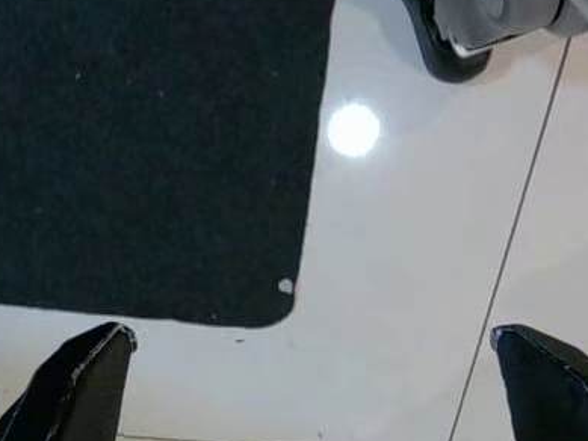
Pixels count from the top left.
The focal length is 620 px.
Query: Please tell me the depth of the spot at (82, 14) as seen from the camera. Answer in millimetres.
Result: 564 mm
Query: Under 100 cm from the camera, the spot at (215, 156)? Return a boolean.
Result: true
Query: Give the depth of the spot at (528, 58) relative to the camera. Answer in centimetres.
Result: 60 cm
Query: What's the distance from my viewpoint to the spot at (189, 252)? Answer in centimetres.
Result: 66 cm
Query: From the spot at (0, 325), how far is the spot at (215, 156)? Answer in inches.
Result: 13 in
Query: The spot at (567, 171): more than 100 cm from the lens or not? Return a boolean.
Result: false
